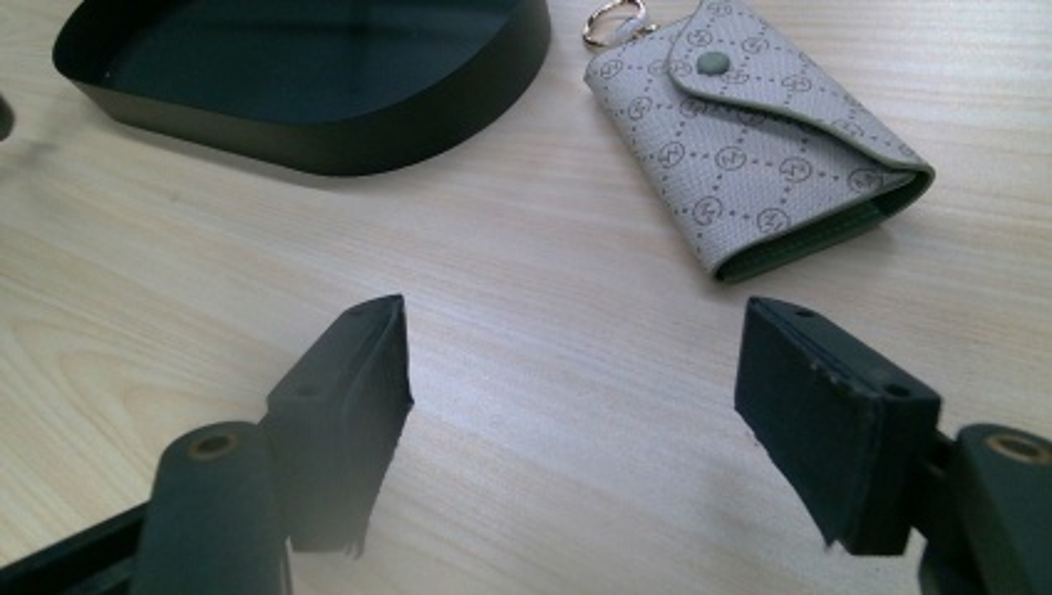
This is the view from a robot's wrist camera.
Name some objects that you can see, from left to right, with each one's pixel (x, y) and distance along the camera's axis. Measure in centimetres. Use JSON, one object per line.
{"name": "black oval tray", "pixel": [341, 88], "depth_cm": 25.6}
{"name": "beige patterned wallet", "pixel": [760, 159], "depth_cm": 15.4}

